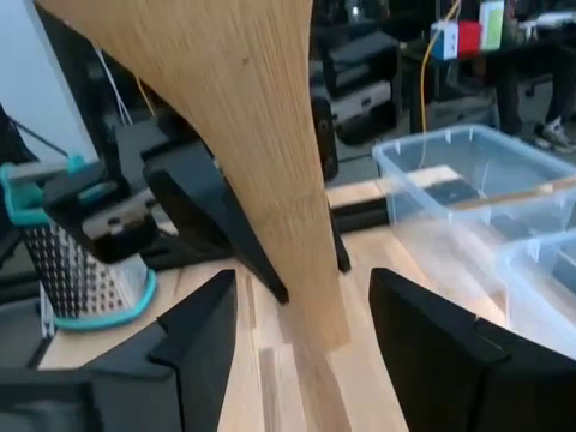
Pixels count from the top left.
Could you estimate how far the spot at 199,190 is from the camera?
Answer:
It's roughly 170mm from the lens.
Is the distance from the camera to the spot at 60,361 greater than the distance to the spot at 155,177?
Answer:
yes
How far apart are the spot at 155,177 and the spot at 507,101 in real space, point to point?
Answer:
Best guess: 3163mm.
Find which of the spot at 507,101 and the spot at 276,46 lies farther from the camera.
Answer:
The spot at 507,101, by depth.
